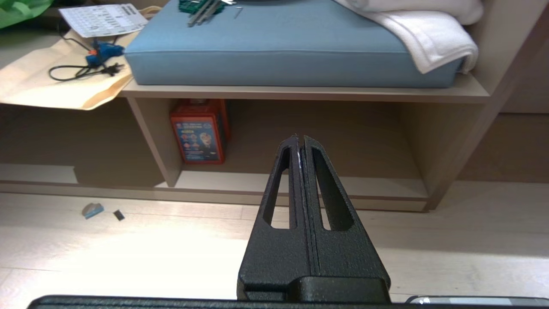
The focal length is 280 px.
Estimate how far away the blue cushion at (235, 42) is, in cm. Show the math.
Real size ≈ 56.8 cm
Opposite edges: (133, 41), (403, 44)
Size in the image = √((403 − 133)² + (44 − 41)²) = 270 px
Depth = focal length × real size ÷ size in the image = 280 × 56.8 ÷ 270 = 58.9 cm
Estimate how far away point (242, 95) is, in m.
0.618
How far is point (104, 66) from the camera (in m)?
0.677
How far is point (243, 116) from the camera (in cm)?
109.7
